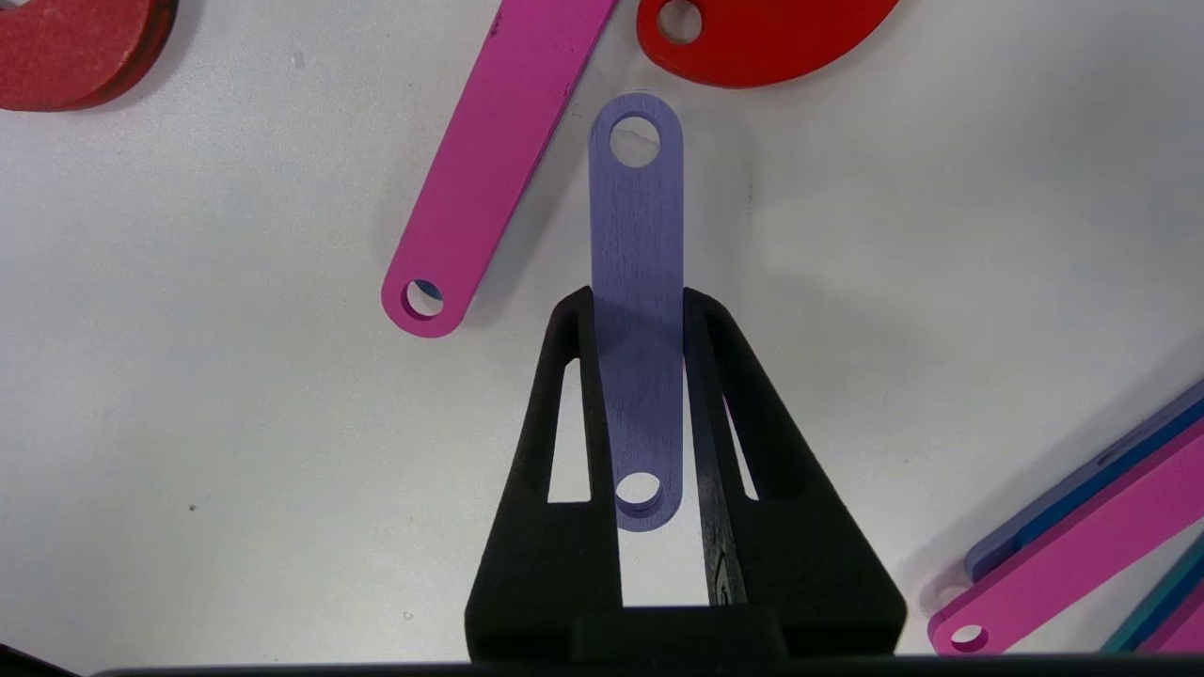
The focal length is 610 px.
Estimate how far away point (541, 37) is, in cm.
12.1
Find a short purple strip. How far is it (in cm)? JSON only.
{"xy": [638, 283], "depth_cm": 11.7}
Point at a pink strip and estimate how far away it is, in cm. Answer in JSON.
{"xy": [489, 168], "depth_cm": 13.1}
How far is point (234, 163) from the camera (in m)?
0.14
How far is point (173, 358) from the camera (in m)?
0.16
